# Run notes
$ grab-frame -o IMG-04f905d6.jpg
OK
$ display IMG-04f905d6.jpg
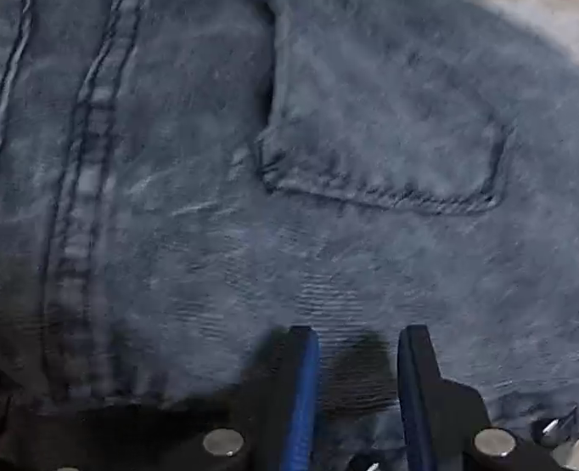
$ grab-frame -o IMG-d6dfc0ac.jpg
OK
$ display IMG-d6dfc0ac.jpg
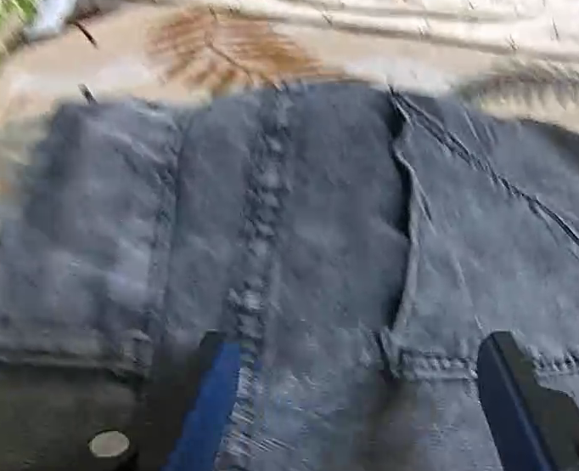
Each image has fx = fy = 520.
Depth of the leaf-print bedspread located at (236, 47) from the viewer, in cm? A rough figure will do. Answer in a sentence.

Relative to the camera, the leaf-print bedspread located at (236, 47) sits at a depth of 36 cm.

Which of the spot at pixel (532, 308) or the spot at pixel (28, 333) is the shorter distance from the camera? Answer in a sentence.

Looking at the spot at pixel (532, 308) and the spot at pixel (28, 333), the camera sits closer to the spot at pixel (28, 333).

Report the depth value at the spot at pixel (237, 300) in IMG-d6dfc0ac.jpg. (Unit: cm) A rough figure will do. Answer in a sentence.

From where the picture was taken, the spot at pixel (237, 300) in IMG-d6dfc0ac.jpg is about 15 cm away.

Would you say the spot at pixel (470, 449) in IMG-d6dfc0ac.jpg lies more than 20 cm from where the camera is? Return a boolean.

False

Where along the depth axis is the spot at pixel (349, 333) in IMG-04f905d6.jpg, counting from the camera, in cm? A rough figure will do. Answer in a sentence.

The distance from the camera to the spot at pixel (349, 333) in IMG-04f905d6.jpg comes out to 12 cm.

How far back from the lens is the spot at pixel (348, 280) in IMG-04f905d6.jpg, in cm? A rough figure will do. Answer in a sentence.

The camera sees the spot at pixel (348, 280) in IMG-04f905d6.jpg at a depth of 13 cm.

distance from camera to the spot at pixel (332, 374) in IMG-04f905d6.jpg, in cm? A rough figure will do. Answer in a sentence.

The z-distance from the camera to the spot at pixel (332, 374) in IMG-04f905d6.jpg is 12 cm.

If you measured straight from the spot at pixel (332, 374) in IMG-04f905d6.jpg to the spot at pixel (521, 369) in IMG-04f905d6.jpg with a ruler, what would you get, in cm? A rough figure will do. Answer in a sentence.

The distance of the spot at pixel (332, 374) in IMG-04f905d6.jpg from the spot at pixel (521, 369) in IMG-04f905d6.jpg is about 6 cm.

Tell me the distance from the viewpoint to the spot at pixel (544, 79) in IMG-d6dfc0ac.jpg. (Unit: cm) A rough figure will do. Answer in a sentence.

Looking through the camera, the spot at pixel (544, 79) in IMG-d6dfc0ac.jpg is about 37 cm away.

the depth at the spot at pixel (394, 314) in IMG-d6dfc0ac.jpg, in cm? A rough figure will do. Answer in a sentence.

By my estimate, the spot at pixel (394, 314) in IMG-d6dfc0ac.jpg is 16 cm from the camera.

